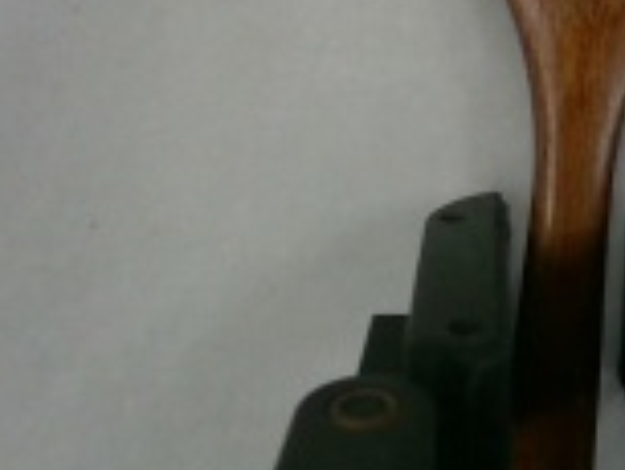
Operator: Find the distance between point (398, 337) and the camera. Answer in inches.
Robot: about 3.4 inches
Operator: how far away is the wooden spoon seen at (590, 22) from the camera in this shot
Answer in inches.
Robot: about 3.3 inches
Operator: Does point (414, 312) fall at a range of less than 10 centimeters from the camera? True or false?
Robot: true
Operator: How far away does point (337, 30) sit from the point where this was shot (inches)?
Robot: about 4.3 inches
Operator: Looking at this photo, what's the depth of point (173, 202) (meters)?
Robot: about 0.115 meters
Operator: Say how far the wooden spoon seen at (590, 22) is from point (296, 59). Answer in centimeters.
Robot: about 3.9 centimeters
